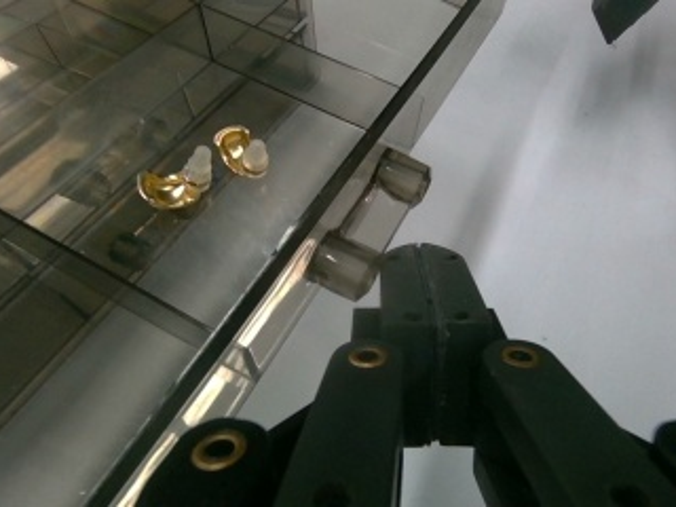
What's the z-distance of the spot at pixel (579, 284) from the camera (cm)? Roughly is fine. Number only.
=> 17
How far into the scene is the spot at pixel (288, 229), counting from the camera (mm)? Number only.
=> 188
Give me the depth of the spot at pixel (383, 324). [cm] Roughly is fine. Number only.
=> 8
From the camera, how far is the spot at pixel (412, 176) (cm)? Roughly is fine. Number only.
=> 8
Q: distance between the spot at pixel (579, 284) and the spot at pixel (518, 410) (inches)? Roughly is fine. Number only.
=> 5
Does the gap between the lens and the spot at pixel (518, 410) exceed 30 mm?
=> yes
